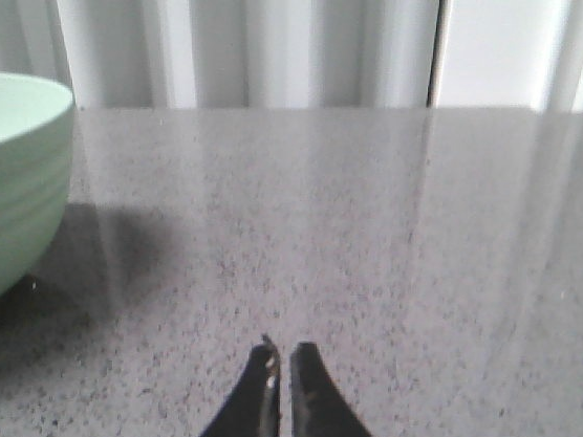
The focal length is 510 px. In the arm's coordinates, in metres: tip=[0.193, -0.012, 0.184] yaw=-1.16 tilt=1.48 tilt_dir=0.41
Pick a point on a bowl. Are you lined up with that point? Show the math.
Bowl: pixel (5, 123)
Spot straight below the gripper: below the picture
Gap right in the picture ≈ -0.160 m
Gap up in the picture ≈ 0.221 m
Picture right, in the arm's axes = (cos(yaw), sin(yaw)) = (cos(-1.16), sin(-1.16)) = (0.399, -0.917)
Picture up, in the arm's axes = (-sin(yaw), cos(yaw)) = (0.917, 0.399)
Move = gap right × picture right + gap up × picture up = -0.160 × (0.399, -0.917) + 0.221 × (0.917, 0.399) = (0.139, 0.235) m
Target = tip + move = (0.193, -0.012) + (0.139, 0.235) = (0.332, 0.223) m
Distance to move = √(0.139² + 0.235²) = 0.273 m
Lined up (within 0.02 m)? 0.273 ≥ 0.02, so no
